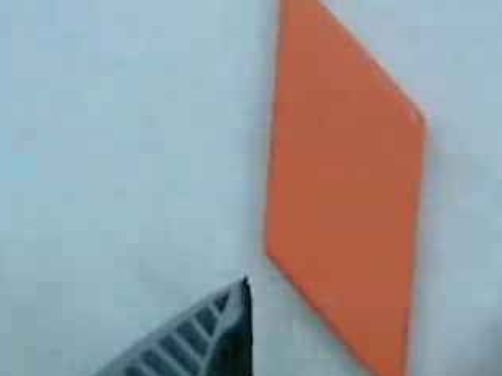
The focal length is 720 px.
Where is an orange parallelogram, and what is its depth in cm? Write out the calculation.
Pixel: (342, 180)
Endpoints: (268, 181), (421, 191)
Apparent size = sqrt((421 - 268)**2 + (191 - 181)**2) = 153 px
Actual size ~ 2.7 cm
Depth = focal length * actual size / apparent size = 720 * 2.7 / 153 = 12.7 cm
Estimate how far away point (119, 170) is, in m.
0.14
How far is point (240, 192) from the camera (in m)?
0.13
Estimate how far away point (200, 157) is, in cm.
13.2
